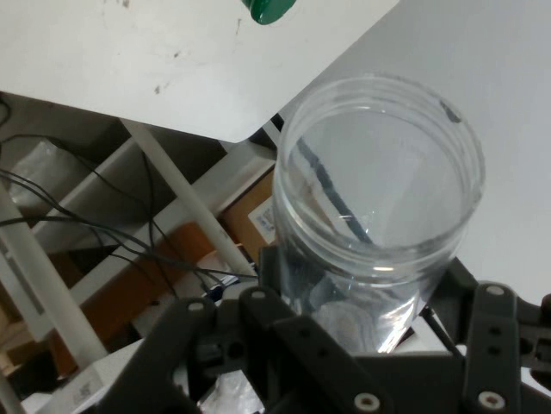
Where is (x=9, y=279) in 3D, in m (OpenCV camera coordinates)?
(-0.709, 0.193, 1.395)

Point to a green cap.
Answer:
(269, 9)

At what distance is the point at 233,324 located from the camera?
0.141 meters

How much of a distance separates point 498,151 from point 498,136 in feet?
0.085

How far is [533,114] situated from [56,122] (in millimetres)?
1119

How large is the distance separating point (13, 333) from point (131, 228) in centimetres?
43.0

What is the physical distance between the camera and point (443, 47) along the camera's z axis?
955mm

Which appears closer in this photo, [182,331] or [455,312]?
[182,331]

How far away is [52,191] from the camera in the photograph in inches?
57.67

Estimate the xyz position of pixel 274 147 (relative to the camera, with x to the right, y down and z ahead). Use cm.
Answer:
(-0.6, -14.8, 131.4)

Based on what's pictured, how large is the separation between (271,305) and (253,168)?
1101 millimetres

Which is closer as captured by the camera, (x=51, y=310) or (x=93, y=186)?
(x=51, y=310)

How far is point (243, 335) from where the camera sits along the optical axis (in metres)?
0.139

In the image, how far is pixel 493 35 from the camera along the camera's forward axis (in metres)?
0.910

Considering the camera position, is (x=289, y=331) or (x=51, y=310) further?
(x=51, y=310)

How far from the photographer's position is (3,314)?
1.407 meters

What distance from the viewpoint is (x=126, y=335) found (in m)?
1.334

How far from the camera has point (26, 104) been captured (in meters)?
1.242

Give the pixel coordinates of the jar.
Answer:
(379, 224)
